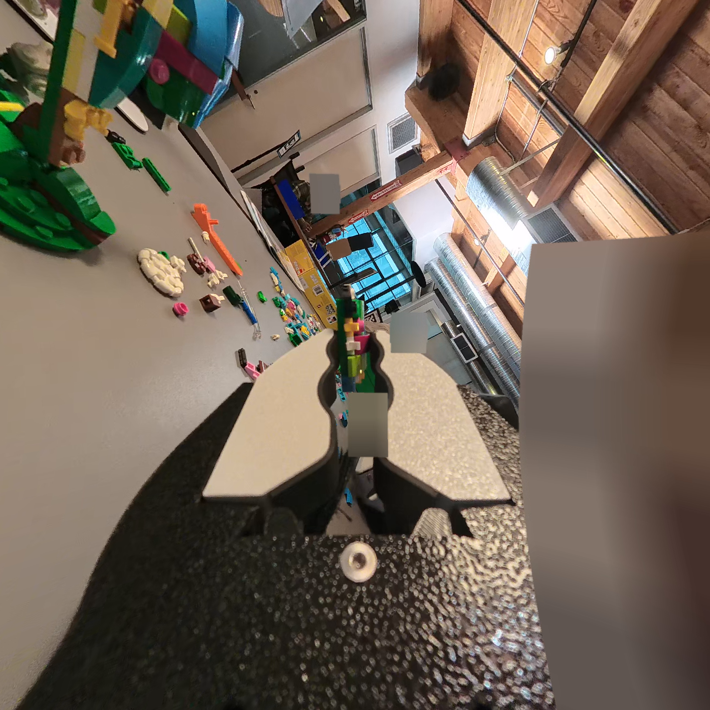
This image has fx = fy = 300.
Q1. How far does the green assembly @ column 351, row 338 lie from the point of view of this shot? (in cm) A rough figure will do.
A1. Its depth is about 13 cm.

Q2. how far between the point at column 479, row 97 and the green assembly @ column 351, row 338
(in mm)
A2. They're about 4349 mm apart.

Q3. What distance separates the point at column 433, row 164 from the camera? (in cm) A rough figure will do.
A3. 387 cm, roughly.

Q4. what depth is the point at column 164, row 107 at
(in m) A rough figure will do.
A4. About 0.12 m from the camera.

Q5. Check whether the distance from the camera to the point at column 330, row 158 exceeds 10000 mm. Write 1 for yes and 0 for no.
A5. 0

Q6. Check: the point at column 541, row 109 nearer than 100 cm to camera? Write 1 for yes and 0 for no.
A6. 0

